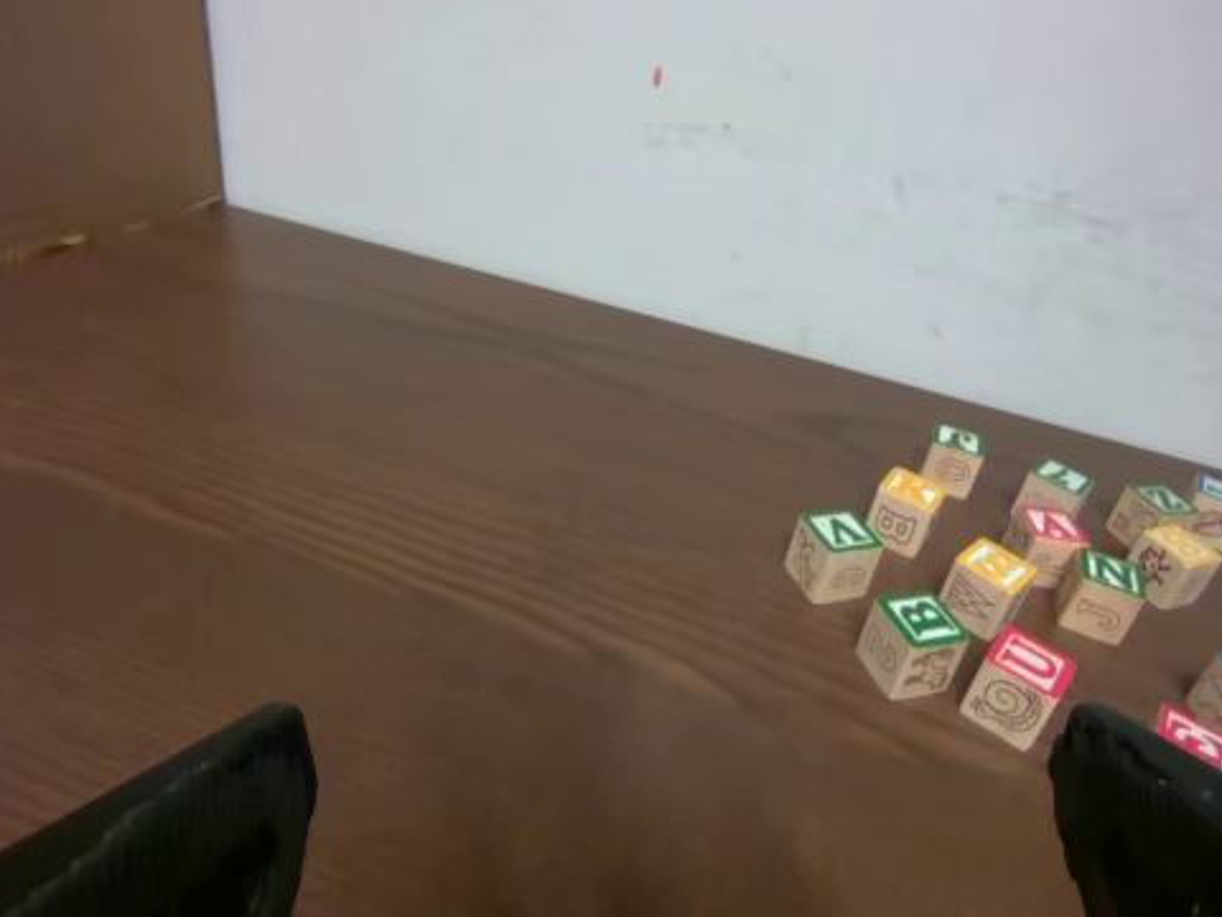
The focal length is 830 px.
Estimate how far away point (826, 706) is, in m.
0.329
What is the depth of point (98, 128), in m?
0.575
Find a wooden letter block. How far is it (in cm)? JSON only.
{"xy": [1017, 689], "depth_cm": 31.8}
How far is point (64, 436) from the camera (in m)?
0.388
